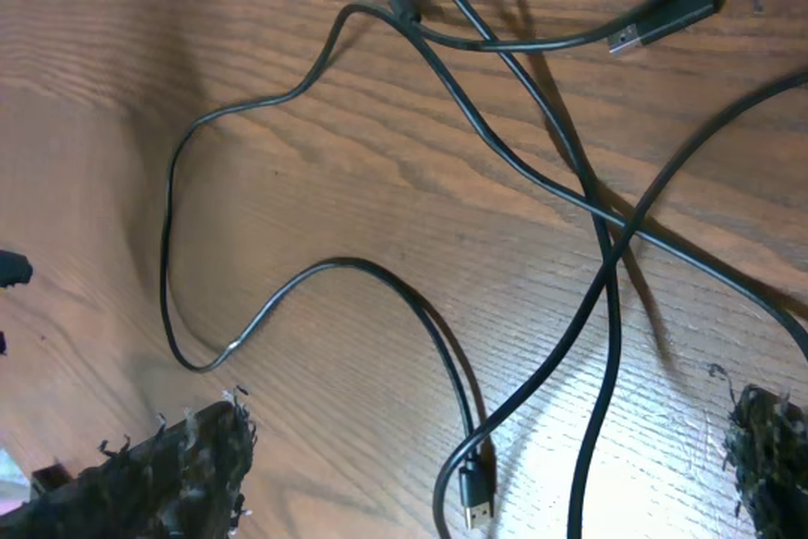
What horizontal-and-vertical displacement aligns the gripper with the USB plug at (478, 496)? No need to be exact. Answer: right: 0 inches and down: 5 inches
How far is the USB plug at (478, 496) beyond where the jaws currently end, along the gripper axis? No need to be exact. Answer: 4 inches
